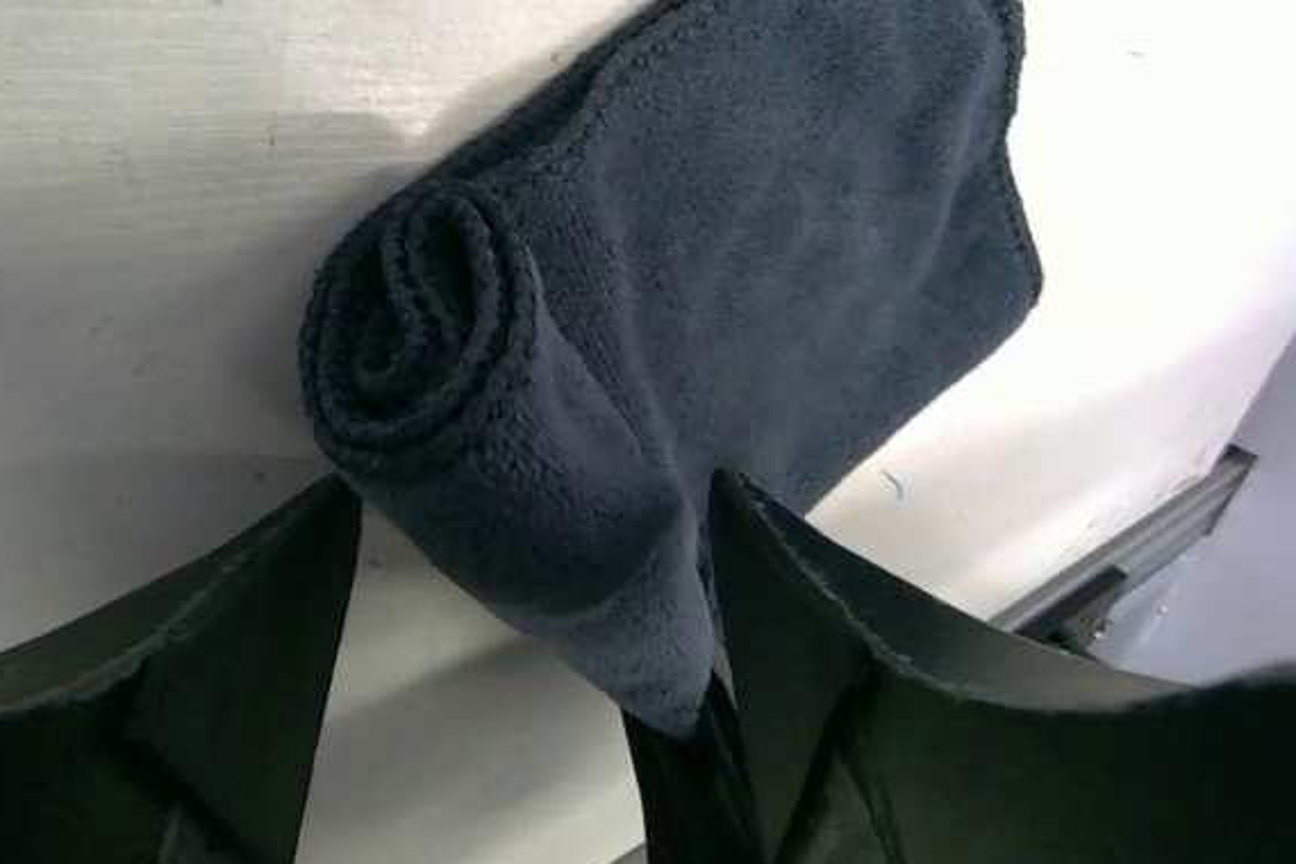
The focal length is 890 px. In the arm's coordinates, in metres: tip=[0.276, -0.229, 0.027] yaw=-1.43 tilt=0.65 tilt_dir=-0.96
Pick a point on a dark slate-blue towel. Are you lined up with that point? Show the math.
Dark slate-blue towel: at (742, 237)
Where the gripper would land if lowered straight down: (534, 481)
Offset right in the picture ≈ 0.053 m
Offset up in the picture ≈ 0.027 m
Picture right, in the arm's axes = (cos(yaw), sin(yaw)) = (cos(-1.43), sin(-1.43)) = (0.140, -0.990)
Picture up, in the arm's axes = (-sin(yaw), cos(yaw)) = (0.990, 0.140)
Move = offset right × picture right + offset up × picture up = 0.053 × (0.140, -0.990) + 0.027 × (0.990, 0.140) = (0.034, -0.049) m
New position = tip + move = (0.276, -0.229) + (0.034, -0.049) = (0.310, -0.278) m
Distance to move = √(0.034² + (-0.049)²) = 0.060 m
Lined up (within 0.02 m)? 0.060 ≥ 0.02, so no
